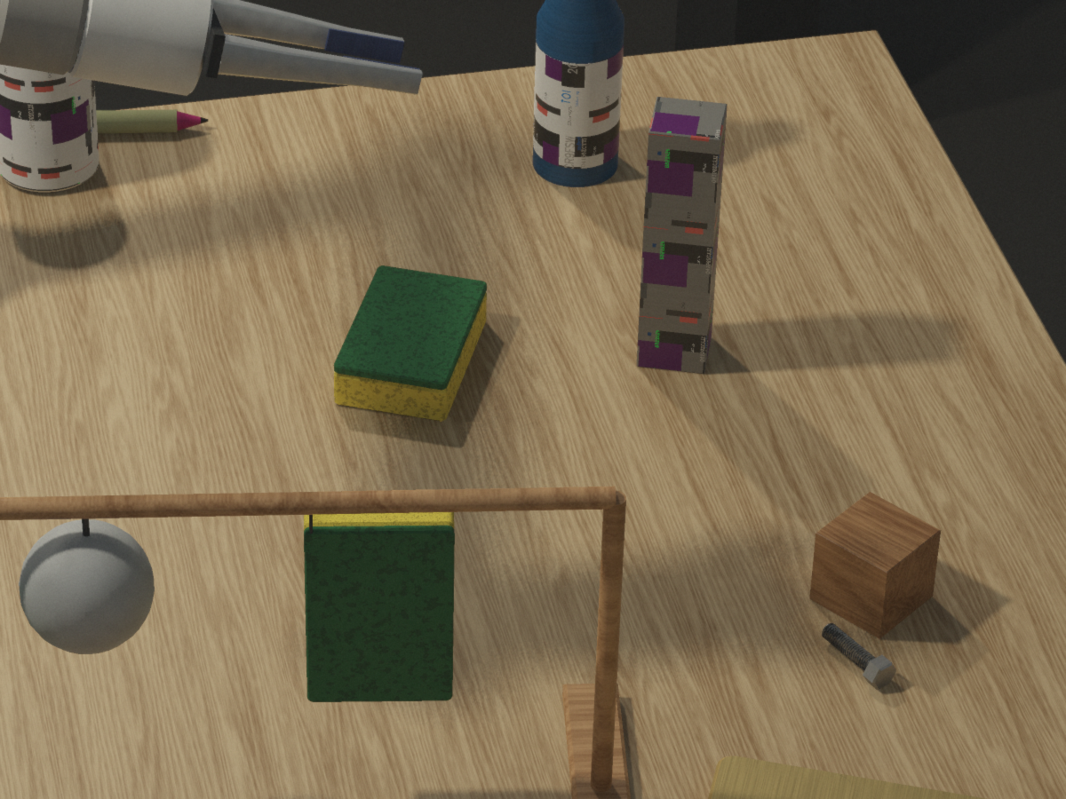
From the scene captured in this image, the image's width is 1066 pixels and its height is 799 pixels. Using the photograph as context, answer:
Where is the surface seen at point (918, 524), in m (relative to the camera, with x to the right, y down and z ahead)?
(0.215, 0.070, 1.983)

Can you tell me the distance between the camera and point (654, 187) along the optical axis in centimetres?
208.9

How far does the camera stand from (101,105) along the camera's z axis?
3.89 metres

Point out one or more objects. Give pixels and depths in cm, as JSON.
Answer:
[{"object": "bolt", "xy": [865, 660], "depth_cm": 195.0}, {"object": "box", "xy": [680, 233], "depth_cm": 210.6}]

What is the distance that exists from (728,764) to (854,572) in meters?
0.15

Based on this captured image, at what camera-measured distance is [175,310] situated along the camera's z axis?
2207mm

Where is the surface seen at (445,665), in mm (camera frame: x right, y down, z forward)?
(-44, 135, 1807)

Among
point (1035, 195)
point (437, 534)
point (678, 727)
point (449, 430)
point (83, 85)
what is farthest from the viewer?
point (1035, 195)

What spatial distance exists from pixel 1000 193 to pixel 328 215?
64.27 inches

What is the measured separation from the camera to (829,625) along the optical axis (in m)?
1.97

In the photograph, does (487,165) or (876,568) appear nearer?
(876,568)

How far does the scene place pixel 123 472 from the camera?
6.826 feet

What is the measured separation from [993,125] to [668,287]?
6.000 feet

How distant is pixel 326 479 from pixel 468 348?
0.14 metres

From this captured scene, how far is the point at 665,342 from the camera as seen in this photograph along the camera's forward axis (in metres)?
2.16

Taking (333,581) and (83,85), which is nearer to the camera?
(333,581)

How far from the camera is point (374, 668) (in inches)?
71.11

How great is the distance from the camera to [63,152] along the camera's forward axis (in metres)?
2.28
